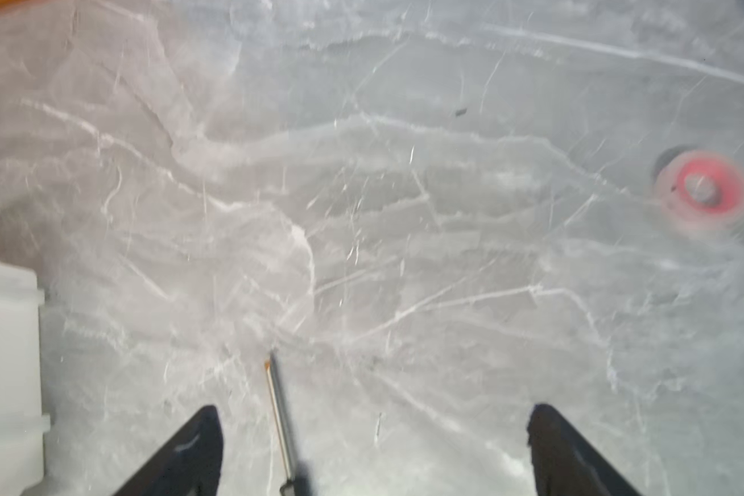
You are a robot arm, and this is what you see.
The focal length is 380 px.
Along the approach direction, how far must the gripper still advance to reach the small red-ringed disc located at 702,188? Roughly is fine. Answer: 7 in
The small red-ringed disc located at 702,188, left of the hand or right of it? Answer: right
